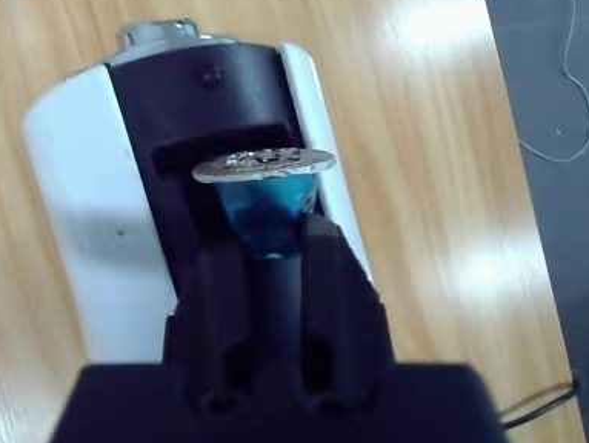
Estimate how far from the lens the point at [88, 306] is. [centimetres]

12.7 centimetres

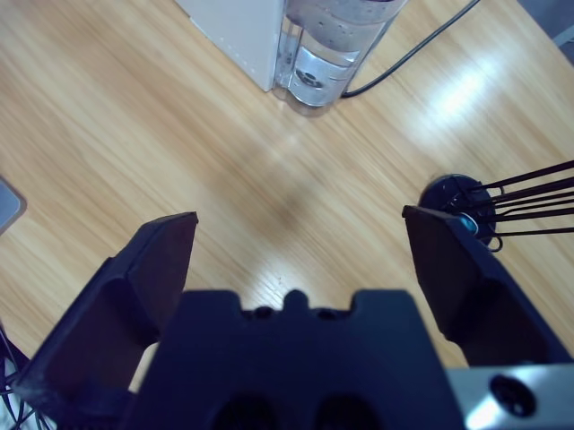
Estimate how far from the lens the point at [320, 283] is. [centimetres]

31.4 centimetres

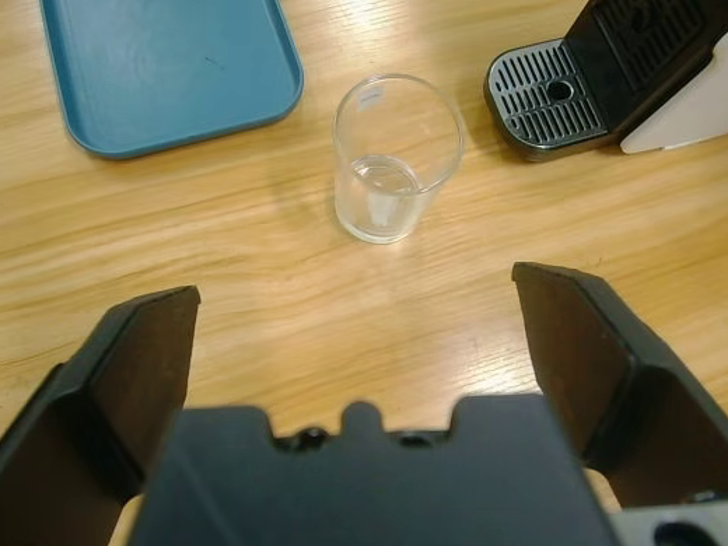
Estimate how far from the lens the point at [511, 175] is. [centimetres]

33.1 centimetres

